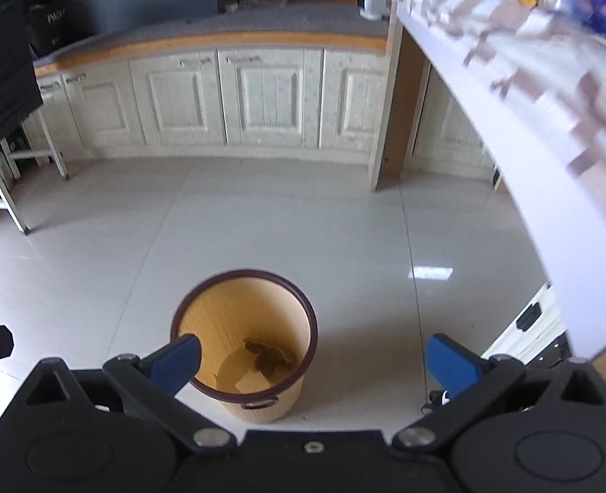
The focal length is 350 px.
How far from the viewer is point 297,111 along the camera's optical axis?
3.729ft

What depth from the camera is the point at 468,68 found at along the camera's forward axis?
0.240 metres

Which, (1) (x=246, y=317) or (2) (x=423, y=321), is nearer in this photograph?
(1) (x=246, y=317)

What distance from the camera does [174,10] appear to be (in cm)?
102.3

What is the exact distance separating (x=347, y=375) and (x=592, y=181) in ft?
2.352

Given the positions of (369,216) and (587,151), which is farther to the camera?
(369,216)

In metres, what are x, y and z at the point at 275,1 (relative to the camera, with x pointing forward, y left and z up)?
(1.206, 0.129, 1.027)

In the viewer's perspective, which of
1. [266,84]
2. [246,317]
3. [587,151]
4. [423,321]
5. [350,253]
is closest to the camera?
[587,151]

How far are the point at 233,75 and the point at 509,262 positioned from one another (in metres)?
1.078

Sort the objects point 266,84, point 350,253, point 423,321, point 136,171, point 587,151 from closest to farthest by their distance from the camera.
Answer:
point 587,151
point 423,321
point 350,253
point 266,84
point 136,171

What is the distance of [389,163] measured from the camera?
45.86 inches

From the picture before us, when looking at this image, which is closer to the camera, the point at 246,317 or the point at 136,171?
the point at 246,317

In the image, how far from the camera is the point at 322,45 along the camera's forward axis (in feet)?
3.049

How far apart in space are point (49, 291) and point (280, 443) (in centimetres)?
115.0

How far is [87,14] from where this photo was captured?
997 mm

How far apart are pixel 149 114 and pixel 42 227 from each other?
602 mm

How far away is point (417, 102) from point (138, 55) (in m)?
0.959

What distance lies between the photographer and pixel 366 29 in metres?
0.919

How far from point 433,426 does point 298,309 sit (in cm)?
55.4

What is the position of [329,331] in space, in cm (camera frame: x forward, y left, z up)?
(82.4, -6.2, -20.4)

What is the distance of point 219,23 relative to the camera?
3.187ft

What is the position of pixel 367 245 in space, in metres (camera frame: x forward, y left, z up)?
(1.009, -0.186, 0.002)

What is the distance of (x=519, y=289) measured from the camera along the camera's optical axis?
89.3 centimetres
